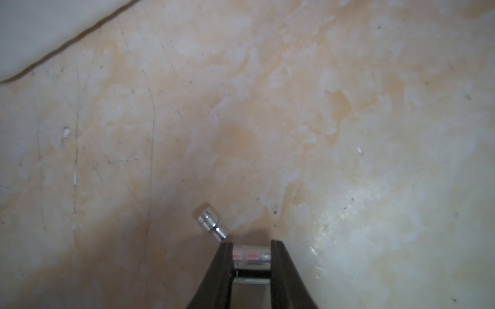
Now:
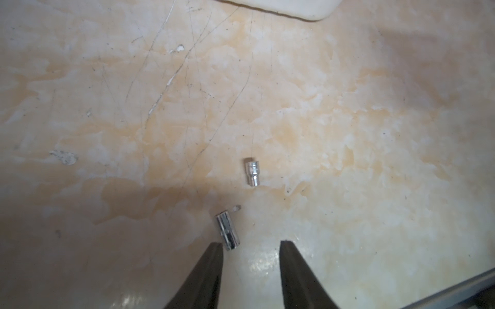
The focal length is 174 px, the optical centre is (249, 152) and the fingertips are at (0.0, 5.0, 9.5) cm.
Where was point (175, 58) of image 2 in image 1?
[66, 147]
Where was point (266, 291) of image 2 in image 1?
out of view
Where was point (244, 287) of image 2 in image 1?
out of view
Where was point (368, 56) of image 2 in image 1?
out of view
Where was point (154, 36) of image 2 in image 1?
[35, 140]
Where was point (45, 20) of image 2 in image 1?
out of view
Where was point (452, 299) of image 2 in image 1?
out of view
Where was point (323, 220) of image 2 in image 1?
[346, 218]
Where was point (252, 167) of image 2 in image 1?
[205, 220]
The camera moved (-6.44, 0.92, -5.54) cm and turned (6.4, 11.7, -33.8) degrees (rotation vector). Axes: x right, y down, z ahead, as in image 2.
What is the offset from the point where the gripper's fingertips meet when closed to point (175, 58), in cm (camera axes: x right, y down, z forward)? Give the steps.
Match in image 1: (66, 147)
Lens distortion: small
With the camera's turn undone = (66, 147) rotated by (-6.4, -11.7, 33.8) degrees = (22, 30)
Shift in x = 22 − 175 = -153 px
Pixels from centre = 22 − 249 = -227 px
Depth = (focal length × move right − pixels from centre × move ahead) / shift = (174 × (-6.44) − (-227) × (-5.54)) / (-153) = (-1120.56 − 1257.58) / (-153) = -2378.14 / (-153) = 15.5 cm
Right of the camera ≈ -6.7 cm
Down from the camera ≈ -7.8 cm
From the fingertips = (right, down, depth) − fingertips = (-6.7, -7.8, 15.5) − (0.0, 5.0, 9.5) = (-6.7, -12.8, 6.0) cm
Between the fingers? no
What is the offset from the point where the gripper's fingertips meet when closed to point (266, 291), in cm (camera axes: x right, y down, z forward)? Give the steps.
Match in image 1: out of view, so can't triangulate
Estimated depth ≈ 13.5 cm
Right of the camera ≈ 1.3 cm
Down from the camera ≈ 10.1 cm
From the fingertips = (right, down, depth) − fingertips = (1.3, 10.1, 13.5) − (0.0, 5.0, 9.5) = (1.3, 5.1, 4.0) cm
Between the fingers? no
